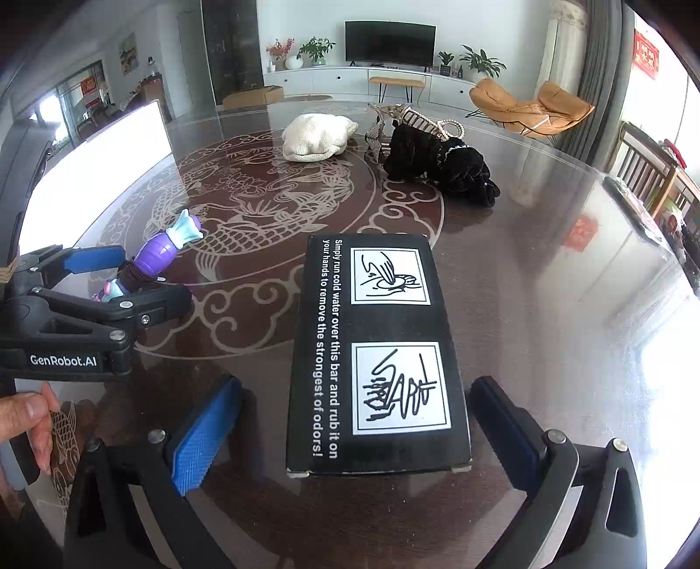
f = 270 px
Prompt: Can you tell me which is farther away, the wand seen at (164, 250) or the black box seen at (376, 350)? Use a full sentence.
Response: Between the wand seen at (164, 250) and the black box seen at (376, 350), the one lying at greater depth is the wand.

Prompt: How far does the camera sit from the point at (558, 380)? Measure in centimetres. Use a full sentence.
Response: The point at (558, 380) has a depth from the camera of 11.0cm.

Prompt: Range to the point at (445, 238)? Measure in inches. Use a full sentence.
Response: In this image, the depth of the point at (445, 238) is roughly 6.7in.

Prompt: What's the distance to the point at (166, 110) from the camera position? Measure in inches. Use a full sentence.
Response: The camera is separated from the point at (166, 110) by 101.7in.

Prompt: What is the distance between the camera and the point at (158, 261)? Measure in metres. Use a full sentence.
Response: The point at (158, 261) sits 0.135m from the camera.

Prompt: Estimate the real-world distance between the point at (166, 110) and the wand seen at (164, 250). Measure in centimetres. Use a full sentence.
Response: Measured point to point, the point at (166, 110) and the wand seen at (164, 250) are 470.8cm apart.

